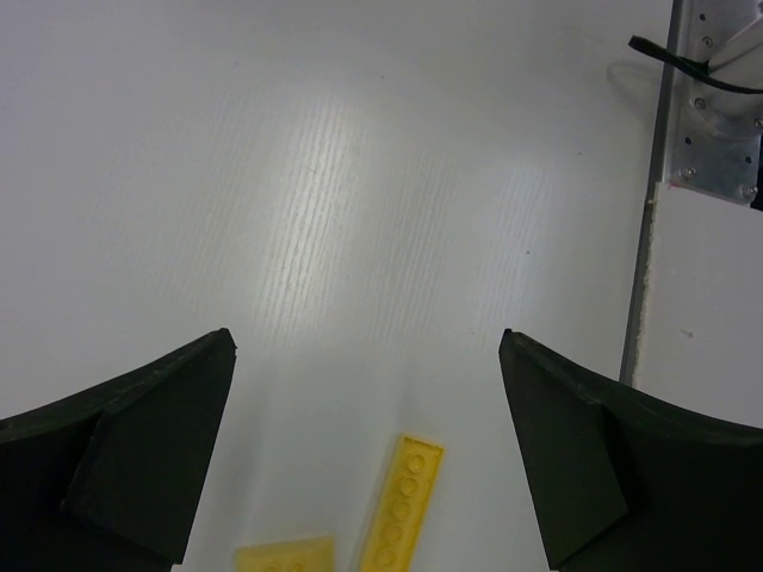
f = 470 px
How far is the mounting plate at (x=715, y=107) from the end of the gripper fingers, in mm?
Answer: Roughly 410mm
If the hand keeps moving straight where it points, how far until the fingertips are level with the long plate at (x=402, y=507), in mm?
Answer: Roughly 6mm
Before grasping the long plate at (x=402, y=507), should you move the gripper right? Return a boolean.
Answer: True
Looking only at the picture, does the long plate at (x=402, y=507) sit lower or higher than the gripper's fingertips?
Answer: Lower
